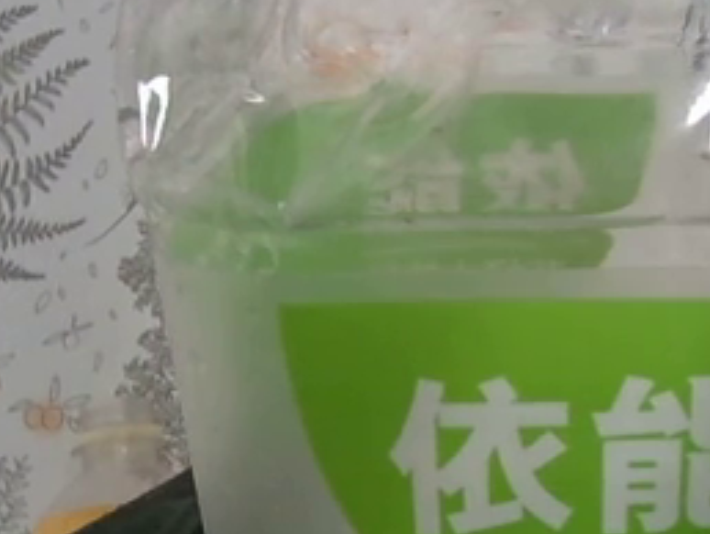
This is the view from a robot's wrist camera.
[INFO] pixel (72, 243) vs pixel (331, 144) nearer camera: pixel (331, 144)
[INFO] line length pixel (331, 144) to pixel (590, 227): 2 cm
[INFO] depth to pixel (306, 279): 7 cm
